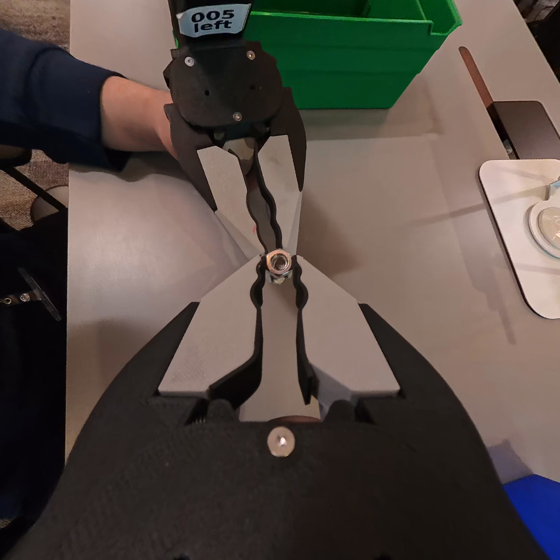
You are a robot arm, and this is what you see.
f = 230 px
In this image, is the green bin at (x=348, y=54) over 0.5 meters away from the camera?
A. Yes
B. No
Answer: B
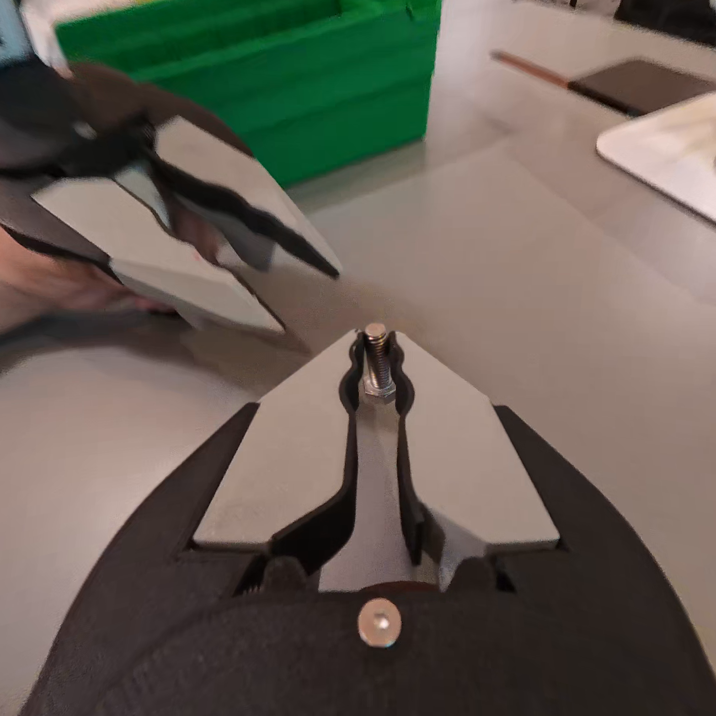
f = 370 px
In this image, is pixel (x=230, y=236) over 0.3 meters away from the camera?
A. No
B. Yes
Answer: A
